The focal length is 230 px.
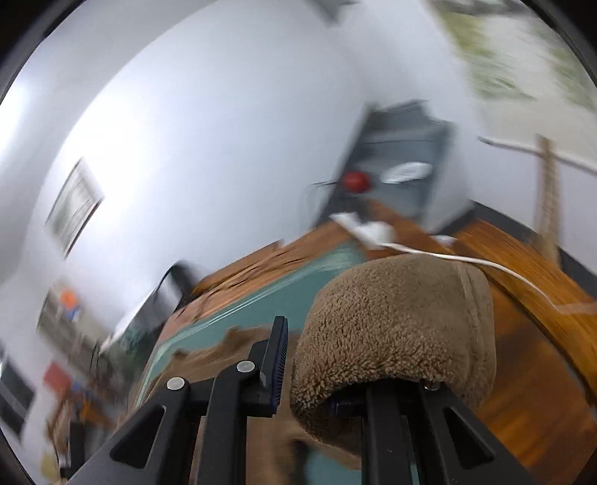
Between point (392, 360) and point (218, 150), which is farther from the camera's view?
point (218, 150)

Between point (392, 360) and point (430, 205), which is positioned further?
point (430, 205)

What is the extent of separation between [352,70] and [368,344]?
2473mm

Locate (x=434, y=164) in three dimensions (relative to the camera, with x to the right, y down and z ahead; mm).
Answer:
(810, -591, 1151)

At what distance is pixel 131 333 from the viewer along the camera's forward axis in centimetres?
201.4

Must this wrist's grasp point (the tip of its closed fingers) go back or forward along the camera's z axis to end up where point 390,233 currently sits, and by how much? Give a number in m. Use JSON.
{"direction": "forward", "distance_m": 0.392}

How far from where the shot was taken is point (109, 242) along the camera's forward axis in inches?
75.27

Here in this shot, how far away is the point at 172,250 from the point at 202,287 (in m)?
0.533

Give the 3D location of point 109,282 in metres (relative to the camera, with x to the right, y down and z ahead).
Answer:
(-2.441, 0.275, 2.111)

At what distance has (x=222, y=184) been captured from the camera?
6.333 feet

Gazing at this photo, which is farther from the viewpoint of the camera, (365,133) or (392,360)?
(365,133)

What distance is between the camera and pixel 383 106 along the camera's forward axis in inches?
66.39

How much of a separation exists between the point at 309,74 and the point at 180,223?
74.22 inches

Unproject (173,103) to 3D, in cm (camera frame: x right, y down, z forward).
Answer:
(-119.5, -144.5, 148.3)

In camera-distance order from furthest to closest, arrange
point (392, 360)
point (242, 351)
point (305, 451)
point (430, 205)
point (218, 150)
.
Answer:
1. point (218, 150)
2. point (430, 205)
3. point (242, 351)
4. point (305, 451)
5. point (392, 360)

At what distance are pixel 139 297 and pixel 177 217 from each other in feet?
3.924

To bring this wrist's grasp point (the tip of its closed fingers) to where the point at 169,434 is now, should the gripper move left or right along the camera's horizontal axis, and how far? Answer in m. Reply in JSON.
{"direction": "left", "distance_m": 0.041}

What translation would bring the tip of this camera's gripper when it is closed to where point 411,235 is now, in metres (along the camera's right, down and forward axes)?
(0.244, -0.093, 0.346)

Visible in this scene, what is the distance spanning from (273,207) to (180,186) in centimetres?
93.4

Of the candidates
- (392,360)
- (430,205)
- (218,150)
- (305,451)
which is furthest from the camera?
(218,150)

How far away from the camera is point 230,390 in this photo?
0.066 meters

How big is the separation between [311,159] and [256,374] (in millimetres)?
2145

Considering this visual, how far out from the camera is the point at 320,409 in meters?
0.074

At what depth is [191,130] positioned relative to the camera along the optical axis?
1.648 m

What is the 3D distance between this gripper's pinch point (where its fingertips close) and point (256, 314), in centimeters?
47.2

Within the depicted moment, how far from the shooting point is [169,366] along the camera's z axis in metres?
0.485

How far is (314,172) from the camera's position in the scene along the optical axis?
2046 mm
